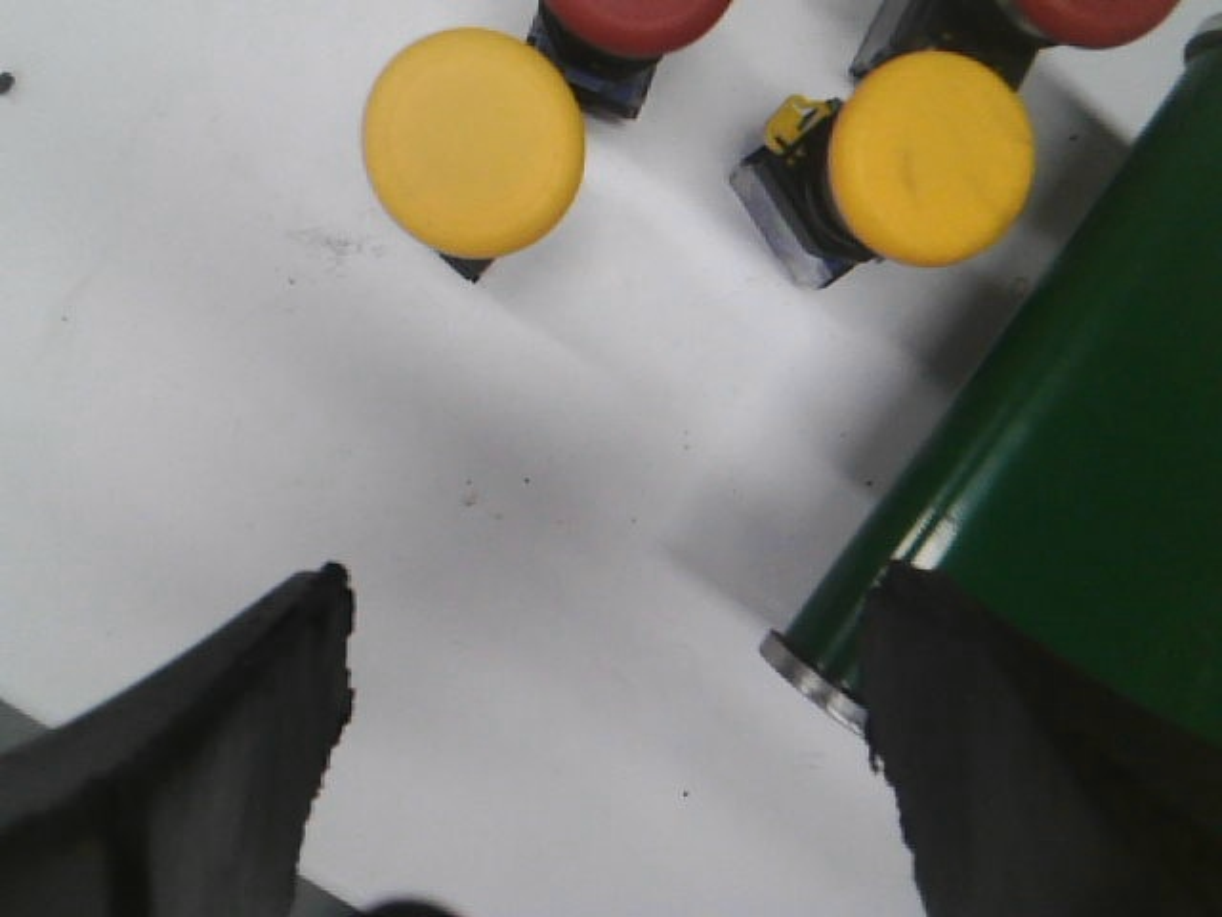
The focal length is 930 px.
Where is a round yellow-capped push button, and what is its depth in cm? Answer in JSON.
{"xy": [472, 123], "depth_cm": 15.9}
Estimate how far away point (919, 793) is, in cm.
10.4
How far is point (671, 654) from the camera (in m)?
0.252
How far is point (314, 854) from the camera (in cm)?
24.6
